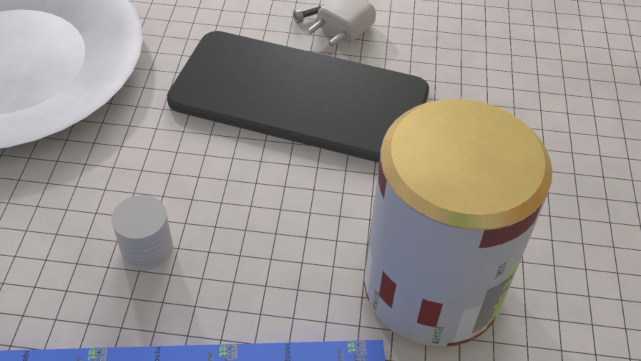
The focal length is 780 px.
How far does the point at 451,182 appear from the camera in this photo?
0.323 metres

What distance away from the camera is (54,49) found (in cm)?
52.4

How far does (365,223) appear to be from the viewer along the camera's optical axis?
445 mm

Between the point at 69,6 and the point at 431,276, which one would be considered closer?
the point at 431,276

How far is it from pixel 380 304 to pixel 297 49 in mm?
207

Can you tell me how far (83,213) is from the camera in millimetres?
443

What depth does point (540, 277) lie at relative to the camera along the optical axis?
1.394ft

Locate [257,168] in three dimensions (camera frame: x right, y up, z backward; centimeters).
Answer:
(-3.8, 0.7, -46.8)

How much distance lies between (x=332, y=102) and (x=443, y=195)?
19.0 centimetres

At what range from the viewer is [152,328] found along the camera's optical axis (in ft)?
1.308

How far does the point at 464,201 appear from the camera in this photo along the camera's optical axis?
31.7 centimetres

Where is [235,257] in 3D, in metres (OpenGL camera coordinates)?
(-0.047, -0.042, -0.427)

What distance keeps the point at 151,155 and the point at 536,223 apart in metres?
0.233

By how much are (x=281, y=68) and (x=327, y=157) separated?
77mm

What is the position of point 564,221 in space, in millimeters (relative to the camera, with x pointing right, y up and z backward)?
(141, -24, -450)

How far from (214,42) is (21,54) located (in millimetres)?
129

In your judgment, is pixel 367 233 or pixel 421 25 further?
pixel 421 25

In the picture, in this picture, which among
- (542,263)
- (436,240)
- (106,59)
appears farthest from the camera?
(106,59)

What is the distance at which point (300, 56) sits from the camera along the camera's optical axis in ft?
1.708

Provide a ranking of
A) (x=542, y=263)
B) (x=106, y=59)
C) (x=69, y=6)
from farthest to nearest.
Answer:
(x=69, y=6)
(x=106, y=59)
(x=542, y=263)

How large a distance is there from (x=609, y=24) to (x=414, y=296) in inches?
12.23

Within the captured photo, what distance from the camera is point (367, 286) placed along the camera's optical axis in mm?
402
